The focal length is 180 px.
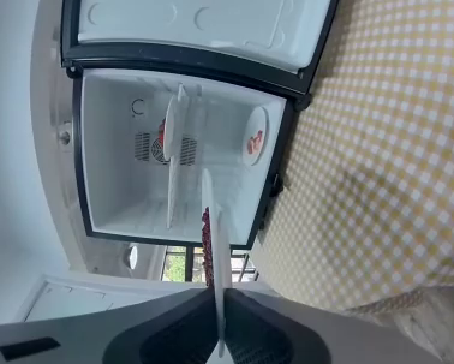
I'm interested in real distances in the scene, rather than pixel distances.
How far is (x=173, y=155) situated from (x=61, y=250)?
1.775m

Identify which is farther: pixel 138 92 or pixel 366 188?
pixel 138 92

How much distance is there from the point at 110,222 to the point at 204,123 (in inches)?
15.78

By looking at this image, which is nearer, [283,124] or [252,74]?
[252,74]

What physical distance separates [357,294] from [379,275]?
4.6cm

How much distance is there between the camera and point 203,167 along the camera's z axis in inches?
23.81

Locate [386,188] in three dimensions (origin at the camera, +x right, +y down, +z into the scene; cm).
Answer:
(19.5, 0.2, 18.3)

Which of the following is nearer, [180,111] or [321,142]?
[321,142]

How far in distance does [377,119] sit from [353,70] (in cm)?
10.2

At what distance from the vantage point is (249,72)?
0.293 m

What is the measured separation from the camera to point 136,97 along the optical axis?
491 mm

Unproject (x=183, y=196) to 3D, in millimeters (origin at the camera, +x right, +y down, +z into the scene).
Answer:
(-150, 49, 628)

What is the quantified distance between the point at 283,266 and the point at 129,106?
0.611 meters

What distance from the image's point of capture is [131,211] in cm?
50.1

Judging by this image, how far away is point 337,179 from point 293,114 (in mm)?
214

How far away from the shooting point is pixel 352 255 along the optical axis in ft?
0.710

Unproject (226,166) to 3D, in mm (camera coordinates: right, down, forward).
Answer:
(-2, -53, 613)

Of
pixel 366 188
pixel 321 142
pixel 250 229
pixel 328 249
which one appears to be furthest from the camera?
pixel 250 229

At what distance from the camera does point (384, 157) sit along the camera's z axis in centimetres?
18.9

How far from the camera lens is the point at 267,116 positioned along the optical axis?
0.410 metres

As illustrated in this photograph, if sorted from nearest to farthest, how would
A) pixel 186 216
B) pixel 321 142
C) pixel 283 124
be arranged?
pixel 321 142, pixel 283 124, pixel 186 216

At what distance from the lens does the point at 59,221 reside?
1.228 m

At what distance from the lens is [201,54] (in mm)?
268
